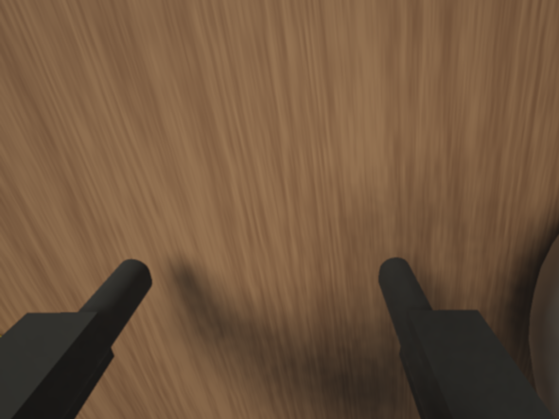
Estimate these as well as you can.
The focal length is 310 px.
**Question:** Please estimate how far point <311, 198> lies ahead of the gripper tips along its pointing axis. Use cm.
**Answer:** 2.5 centimetres

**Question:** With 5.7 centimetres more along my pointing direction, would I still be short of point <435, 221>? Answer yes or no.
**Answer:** No

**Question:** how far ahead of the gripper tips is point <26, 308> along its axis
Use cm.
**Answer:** 2.2 centimetres

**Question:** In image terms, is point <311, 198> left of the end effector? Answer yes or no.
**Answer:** No

